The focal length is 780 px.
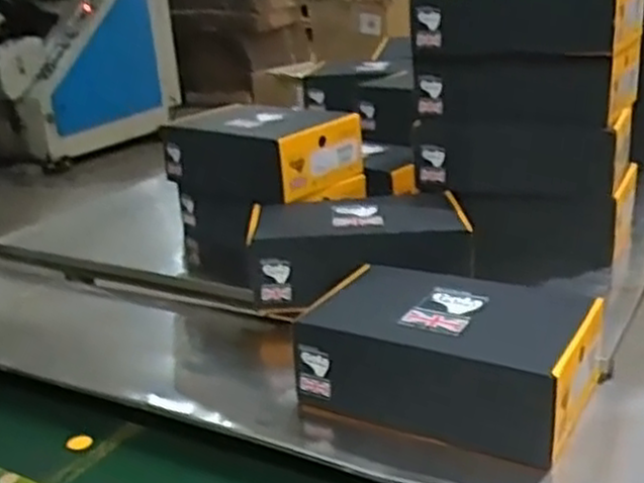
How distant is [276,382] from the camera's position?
3.780ft

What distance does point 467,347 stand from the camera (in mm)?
866

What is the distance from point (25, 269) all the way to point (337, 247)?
752 mm

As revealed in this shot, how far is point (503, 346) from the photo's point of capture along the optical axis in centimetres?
84.9

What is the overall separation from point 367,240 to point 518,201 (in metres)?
0.375

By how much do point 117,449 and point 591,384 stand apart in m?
0.587

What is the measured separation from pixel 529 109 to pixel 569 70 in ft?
0.284

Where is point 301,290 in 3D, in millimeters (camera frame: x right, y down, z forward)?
(-29, 69, 1105)

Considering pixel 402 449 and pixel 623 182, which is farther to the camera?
pixel 623 182

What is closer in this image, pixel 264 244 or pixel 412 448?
pixel 412 448

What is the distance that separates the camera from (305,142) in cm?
130.1

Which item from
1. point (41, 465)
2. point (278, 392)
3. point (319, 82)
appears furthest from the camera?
point (319, 82)

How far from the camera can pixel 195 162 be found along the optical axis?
147.1 cm

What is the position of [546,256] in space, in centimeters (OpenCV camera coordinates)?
(38.5, 2.5, 135.0)

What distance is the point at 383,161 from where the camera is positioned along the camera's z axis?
1580 millimetres

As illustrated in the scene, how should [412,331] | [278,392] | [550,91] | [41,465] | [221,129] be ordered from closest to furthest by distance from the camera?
[412,331], [41,465], [278,392], [550,91], [221,129]

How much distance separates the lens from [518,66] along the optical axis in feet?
4.185

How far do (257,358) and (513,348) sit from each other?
440 mm

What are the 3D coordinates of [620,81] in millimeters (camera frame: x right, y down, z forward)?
(468, -252, 1239)

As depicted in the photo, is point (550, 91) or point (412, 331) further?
point (550, 91)

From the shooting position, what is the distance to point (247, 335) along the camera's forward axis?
3.823 ft

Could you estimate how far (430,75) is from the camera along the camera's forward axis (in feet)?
4.244

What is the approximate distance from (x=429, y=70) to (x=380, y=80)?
54.1 cm
